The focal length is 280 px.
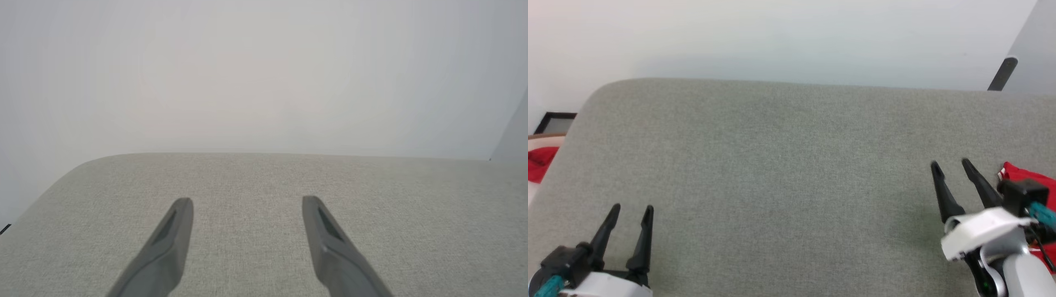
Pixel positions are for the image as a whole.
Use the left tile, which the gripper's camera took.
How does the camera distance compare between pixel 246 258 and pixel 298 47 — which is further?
pixel 298 47

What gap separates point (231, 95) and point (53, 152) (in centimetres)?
44.9

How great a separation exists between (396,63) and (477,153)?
14.75 inches

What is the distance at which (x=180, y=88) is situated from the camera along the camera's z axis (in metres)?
0.588

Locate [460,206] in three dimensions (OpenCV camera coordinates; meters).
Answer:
(0.241, 0.071, 0.340)

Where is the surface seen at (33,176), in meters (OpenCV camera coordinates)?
(-0.579, 0.069, 0.643)

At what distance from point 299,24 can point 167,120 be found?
350 mm

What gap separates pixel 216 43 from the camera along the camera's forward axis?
0.552 m

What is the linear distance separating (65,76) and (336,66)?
57.2 centimetres

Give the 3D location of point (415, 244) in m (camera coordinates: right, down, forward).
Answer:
(0.156, 0.099, 0.284)

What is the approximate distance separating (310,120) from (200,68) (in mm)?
277

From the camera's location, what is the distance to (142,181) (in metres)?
0.377

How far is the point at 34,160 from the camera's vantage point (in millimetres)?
624

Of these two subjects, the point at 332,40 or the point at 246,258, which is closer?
the point at 246,258

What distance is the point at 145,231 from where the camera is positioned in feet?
0.954

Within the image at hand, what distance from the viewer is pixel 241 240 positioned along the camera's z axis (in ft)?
0.926

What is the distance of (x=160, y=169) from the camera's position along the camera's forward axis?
0.410m

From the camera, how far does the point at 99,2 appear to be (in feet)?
1.595

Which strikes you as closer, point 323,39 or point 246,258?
point 246,258

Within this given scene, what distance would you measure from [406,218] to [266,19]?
429mm

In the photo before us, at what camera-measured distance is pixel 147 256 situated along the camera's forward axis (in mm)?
71
